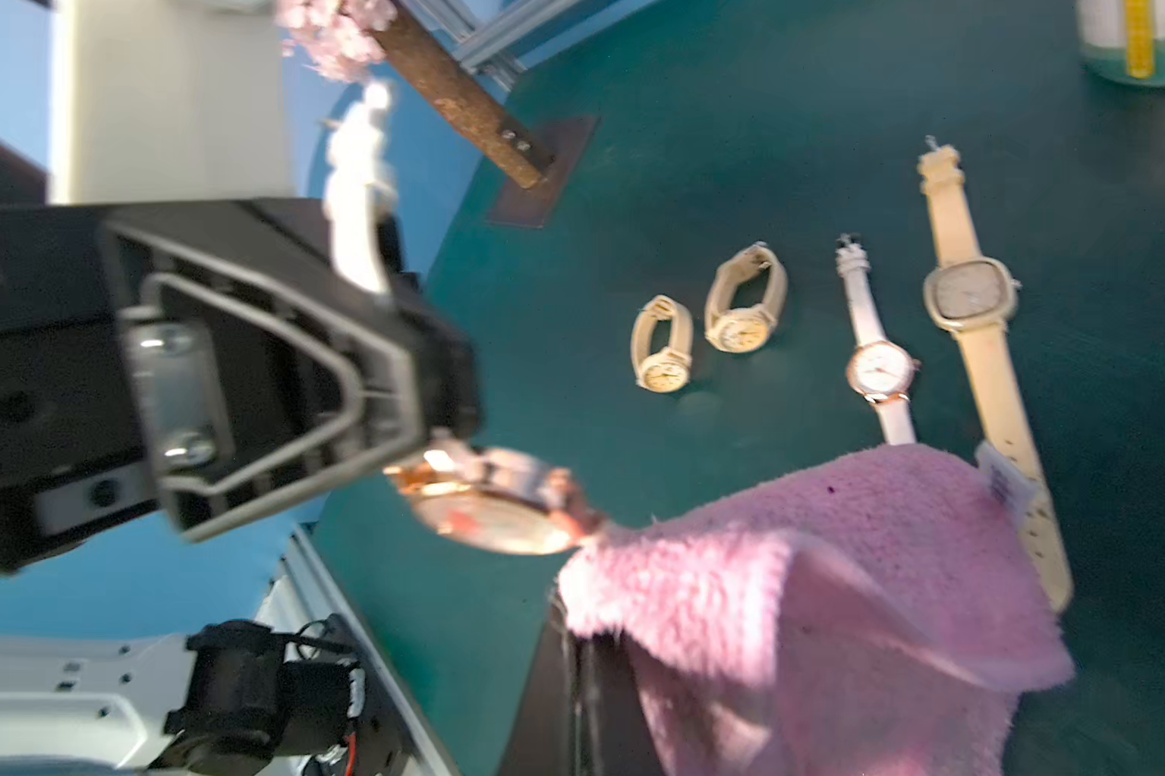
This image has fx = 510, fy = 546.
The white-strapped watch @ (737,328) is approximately 0.050 meters in width.
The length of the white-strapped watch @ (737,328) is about 0.075 meters.
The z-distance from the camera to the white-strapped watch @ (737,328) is 0.323 meters.
